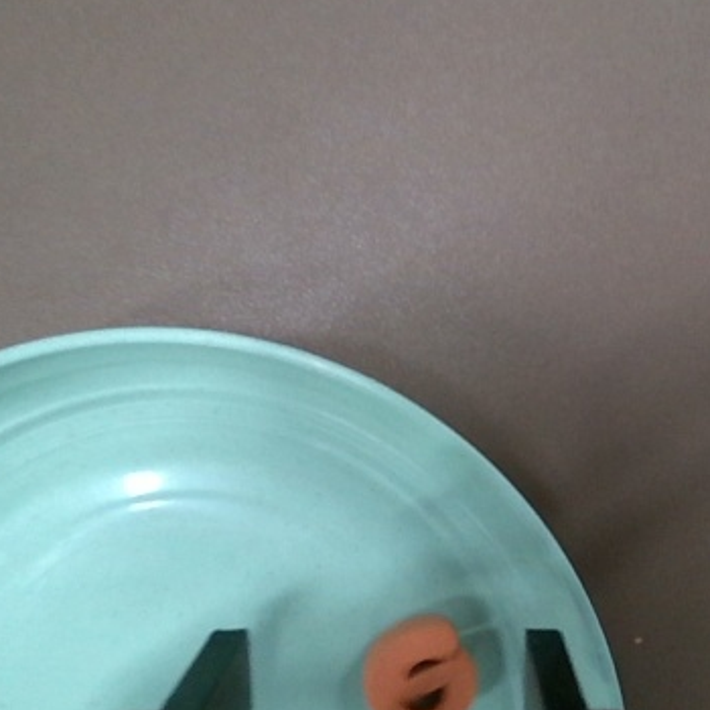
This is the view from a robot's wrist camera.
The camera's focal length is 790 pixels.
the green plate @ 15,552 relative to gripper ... 0.086 m to the left / 0.019 m up / 0.017 m forward
